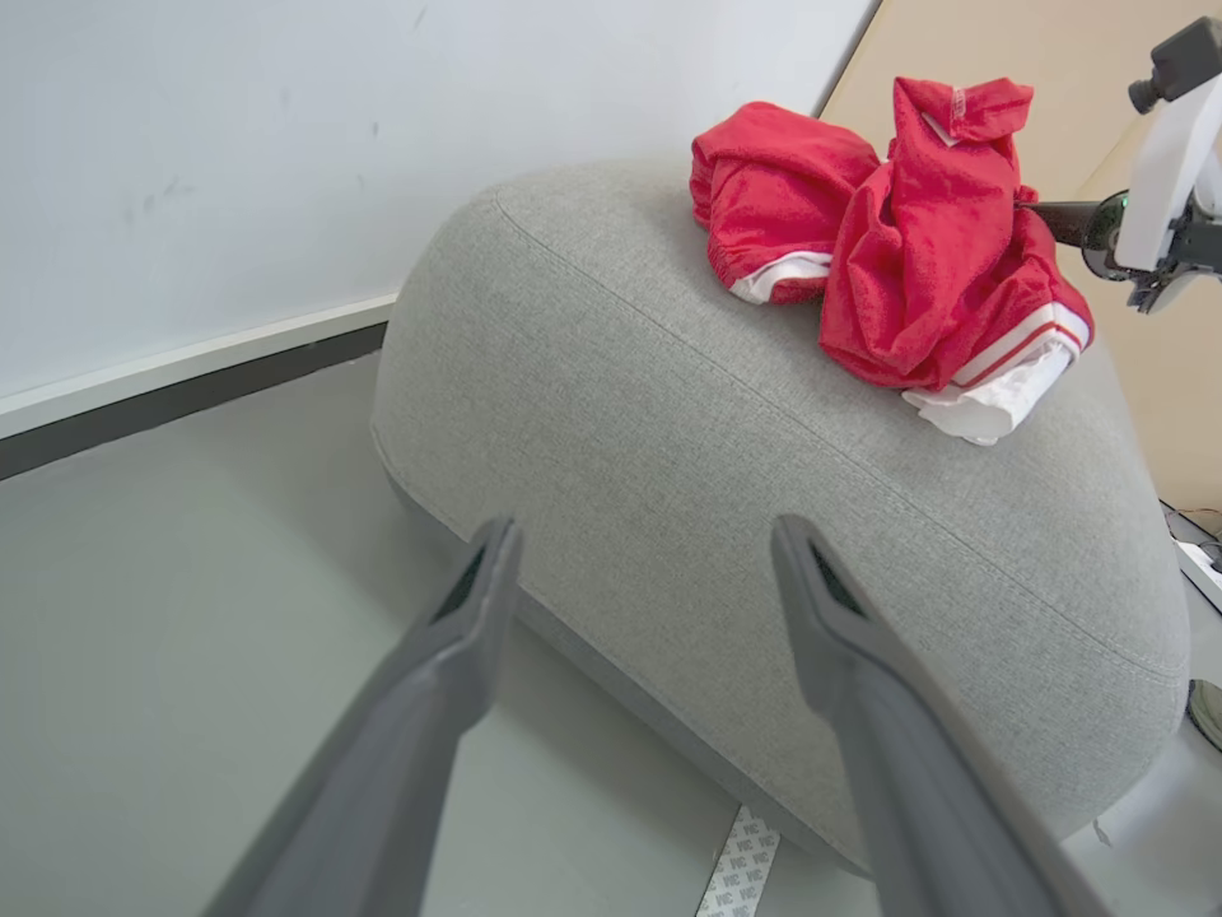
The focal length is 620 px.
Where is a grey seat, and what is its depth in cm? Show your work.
Position in the image: (709, 419)
Edge pixels: (385, 336), (1184, 702)
Size in pixels = sqrt((1184 - 385)^2 + (702 - 336)^2) = 879 px
True size: about 53.3 cm
Depth = focal length * true size / size in pixels = 620 * 53.3 / 879 = 37.6 cm
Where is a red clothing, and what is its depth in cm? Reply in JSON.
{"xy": [910, 243], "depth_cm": 31.0}
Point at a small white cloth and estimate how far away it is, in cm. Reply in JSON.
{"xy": [982, 404], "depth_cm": 31.6}
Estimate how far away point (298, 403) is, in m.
0.639
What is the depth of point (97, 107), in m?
0.368
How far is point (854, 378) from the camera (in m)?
0.355
